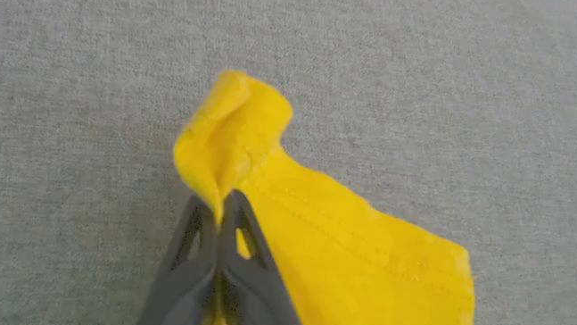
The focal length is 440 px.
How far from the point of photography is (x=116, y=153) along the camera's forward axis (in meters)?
0.124

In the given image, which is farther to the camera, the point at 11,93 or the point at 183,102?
the point at 183,102

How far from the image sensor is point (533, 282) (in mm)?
185

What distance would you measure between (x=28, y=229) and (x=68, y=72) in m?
0.048

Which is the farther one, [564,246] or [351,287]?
[564,246]

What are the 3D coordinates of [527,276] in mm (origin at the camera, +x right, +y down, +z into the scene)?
(91, 44, 184)

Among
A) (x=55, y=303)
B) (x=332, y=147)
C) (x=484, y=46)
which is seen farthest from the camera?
(x=484, y=46)

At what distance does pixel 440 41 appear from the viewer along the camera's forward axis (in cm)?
19.7

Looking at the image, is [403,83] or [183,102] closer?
[183,102]

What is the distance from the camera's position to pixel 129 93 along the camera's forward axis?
0.130 meters

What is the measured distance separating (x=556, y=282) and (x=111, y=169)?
177mm

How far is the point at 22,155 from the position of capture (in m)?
0.111

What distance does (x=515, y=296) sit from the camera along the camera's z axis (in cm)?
17.9

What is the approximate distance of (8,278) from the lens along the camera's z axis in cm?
10.4

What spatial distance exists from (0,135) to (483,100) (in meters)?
0.184

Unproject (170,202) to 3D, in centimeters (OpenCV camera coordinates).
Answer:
(-3.5, 1.2, 12.8)

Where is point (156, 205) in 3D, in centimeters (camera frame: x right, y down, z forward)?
(-3.9, 1.3, 12.5)

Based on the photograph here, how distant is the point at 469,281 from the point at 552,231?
0.051m

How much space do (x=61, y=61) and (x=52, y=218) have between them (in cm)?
4.8

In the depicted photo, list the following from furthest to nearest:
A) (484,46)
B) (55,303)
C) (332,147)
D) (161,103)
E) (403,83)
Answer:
1. (484,46)
2. (403,83)
3. (332,147)
4. (161,103)
5. (55,303)

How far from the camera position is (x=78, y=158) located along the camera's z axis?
118mm

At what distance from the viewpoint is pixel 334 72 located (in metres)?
0.167
